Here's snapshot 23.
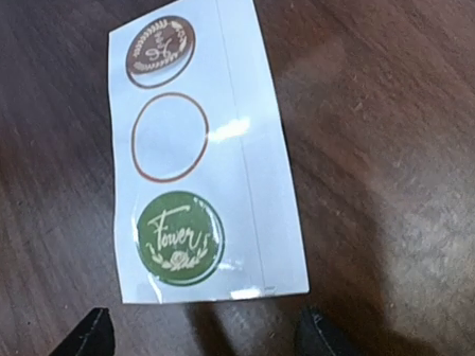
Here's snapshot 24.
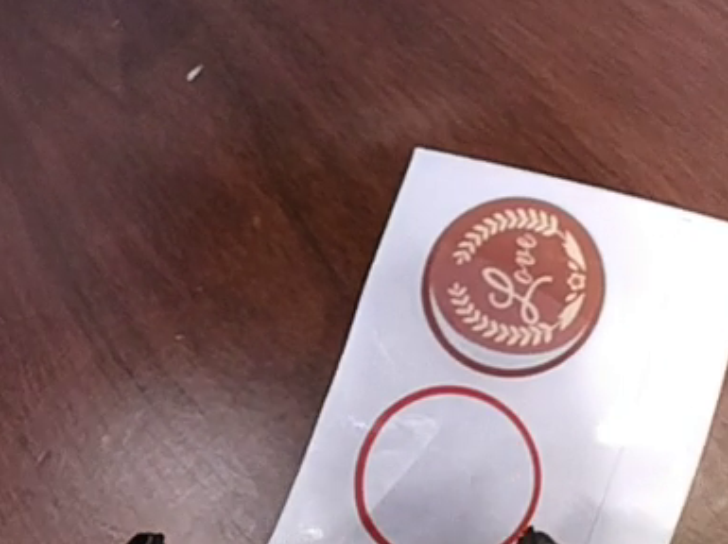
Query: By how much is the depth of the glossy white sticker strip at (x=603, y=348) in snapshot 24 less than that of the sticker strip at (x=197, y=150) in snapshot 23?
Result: 2.2 cm.
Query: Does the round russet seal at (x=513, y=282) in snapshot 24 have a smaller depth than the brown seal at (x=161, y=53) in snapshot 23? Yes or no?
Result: Yes.
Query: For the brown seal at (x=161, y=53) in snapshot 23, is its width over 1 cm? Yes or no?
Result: Yes.
